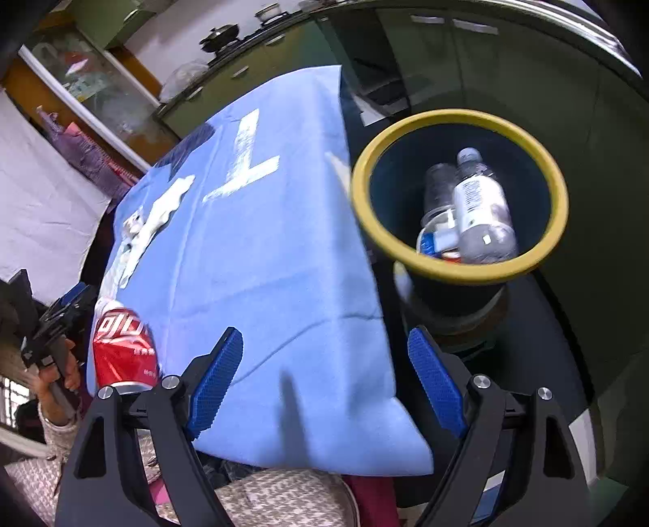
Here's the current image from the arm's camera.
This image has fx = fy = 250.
Query: Is pixel 175,284 more than 43 cm from where the picture was taken?
1) No
2) Yes
Result: 1
Query: With pixel 346,407 as zero, what's the depth of pixel 351,84?
1) 71.8 cm
2) 38.3 cm
3) 134.4 cm
4) 20.5 cm
Result: 3
Query: Now find how far pixel 281,197 is from pixel 161,368.
1) 47.1 cm
2) 21.4 cm
3) 103.5 cm
Result: 2
Query: Where along the depth axis is pixel 351,219, counting from the camera?
1) 94.9 cm
2) 45.8 cm
3) 22.1 cm
Result: 3
Query: What's the range from the camera to pixel 257,309?
1) 170.2 cm
2) 18.0 cm
3) 38.0 cm
4) 80.4 cm
Result: 2
Query: So how far away from us is pixel 281,197 in this picture?
1) 10.5 cm
2) 22.3 cm
3) 4.9 cm
Result: 2
